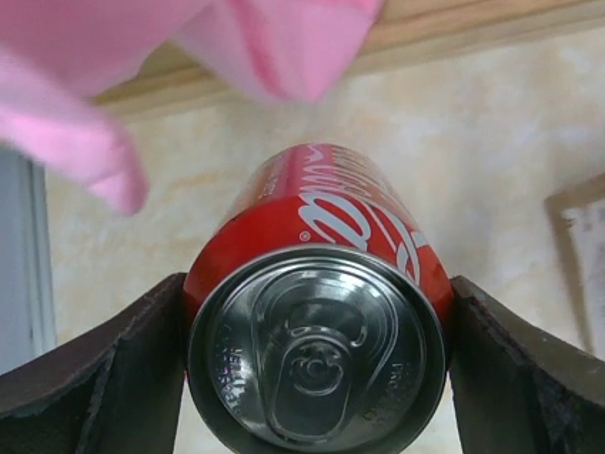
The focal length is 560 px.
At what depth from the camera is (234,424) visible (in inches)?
4.87

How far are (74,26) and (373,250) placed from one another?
12.8 centimetres

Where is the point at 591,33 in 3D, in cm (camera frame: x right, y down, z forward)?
(20.9, -14.0, 39.3)

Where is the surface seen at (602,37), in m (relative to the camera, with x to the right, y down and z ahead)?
(0.217, -0.136, 0.391)

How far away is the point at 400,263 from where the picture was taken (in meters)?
0.114

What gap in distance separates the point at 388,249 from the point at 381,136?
1.067 ft

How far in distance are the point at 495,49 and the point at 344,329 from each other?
14.12 inches

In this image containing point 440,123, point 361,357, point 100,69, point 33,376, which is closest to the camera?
point 33,376

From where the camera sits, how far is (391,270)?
0.368ft

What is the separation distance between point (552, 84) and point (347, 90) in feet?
0.500

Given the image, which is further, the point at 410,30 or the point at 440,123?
the point at 440,123

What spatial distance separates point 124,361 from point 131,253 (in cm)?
40.2

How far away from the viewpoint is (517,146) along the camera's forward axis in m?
0.402

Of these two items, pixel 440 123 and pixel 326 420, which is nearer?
pixel 326 420

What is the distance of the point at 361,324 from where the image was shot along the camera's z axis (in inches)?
4.57

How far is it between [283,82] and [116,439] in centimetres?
24.7

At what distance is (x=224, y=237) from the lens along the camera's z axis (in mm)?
125

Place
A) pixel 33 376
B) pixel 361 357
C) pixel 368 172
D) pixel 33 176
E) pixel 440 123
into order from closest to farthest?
1. pixel 33 376
2. pixel 361 357
3. pixel 368 172
4. pixel 440 123
5. pixel 33 176

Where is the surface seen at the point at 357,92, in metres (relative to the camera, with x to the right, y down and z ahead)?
(0.043, -0.106, 0.437)

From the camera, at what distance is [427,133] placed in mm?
420

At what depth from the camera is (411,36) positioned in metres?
0.379

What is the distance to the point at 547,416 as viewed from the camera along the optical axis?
7.8 centimetres

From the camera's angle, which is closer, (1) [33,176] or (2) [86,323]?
(2) [86,323]
